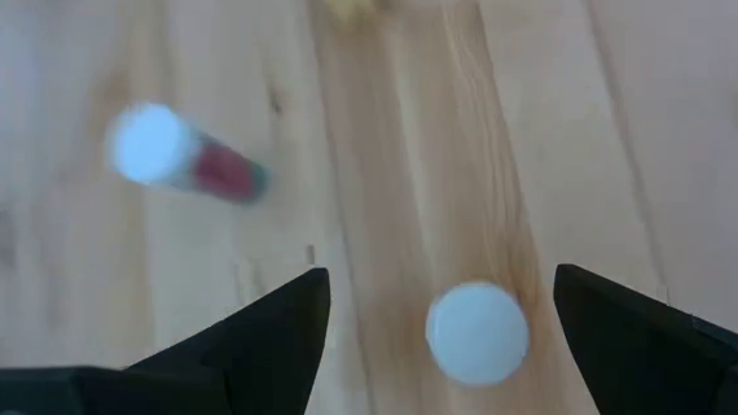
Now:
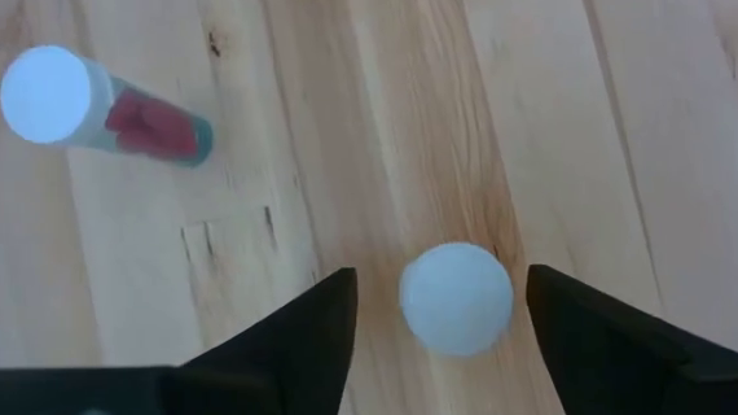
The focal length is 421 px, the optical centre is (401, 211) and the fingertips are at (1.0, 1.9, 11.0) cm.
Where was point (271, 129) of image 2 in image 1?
[319, 176]
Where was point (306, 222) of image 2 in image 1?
[345, 261]
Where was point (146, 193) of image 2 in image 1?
[206, 229]
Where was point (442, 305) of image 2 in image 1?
[465, 337]
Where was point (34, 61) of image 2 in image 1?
[145, 120]
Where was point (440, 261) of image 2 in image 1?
[463, 296]
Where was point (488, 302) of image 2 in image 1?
[507, 337]
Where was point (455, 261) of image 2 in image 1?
[476, 296]
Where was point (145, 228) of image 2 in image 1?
[203, 260]
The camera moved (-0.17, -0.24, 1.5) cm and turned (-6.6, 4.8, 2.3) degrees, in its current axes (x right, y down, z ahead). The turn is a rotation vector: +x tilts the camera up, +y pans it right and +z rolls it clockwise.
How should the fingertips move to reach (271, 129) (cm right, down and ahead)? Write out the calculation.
In image 1: (319, 176)
Lens distortion: small
Corrected for the turn = (319, 176) rotated by (6.6, -4.8, -2.3) degrees = (278, 129)
Shift in x = 278 - 271 = 7 px, too small to triangulate
Depth by eye ~ 16.7 cm
Right of the camera = (x - centre x) * depth / focal length = (271 - 401) * 16.7 / 421 = -5.2 cm
Down from the camera = (y - centre y) * depth / focal length = (129 - 211) * 16.7 / 421 = -3.3 cm
From the fingertips = (right, down, depth) - fingertips = (-5.2, -3.3, 16.7) - (1.0, 1.9, 11.0) = (-6.2, -5.2, 5.7) cm
Is that point where the fingertips would close? no
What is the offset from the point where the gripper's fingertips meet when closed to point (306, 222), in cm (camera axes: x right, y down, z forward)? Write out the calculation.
In image 1: (345, 261)
Lens distortion: small
Corrected for the turn = (345, 261) rotated by (6.6, -4.8, -2.3) degrees = (310, 216)
Shift in y = 216 - 222 = -6 px, too small to triangulate
Depth by eye ~ 16.3 cm
Right of the camera = (x - centre x) * depth / focal length = (306 - 401) * 16.3 / 421 = -3.7 cm
Down from the camera = (y - centre y) * depth / focal length = (222 - 211) * 16.3 / 421 = 0.4 cm
From the fingertips = (right, down, depth) - fingertips = (-3.7, 0.4, 16.3) - (1.0, 1.9, 11.0) = (-4.7, -1.5, 5.3) cm
Is that point where the fingertips would close? no
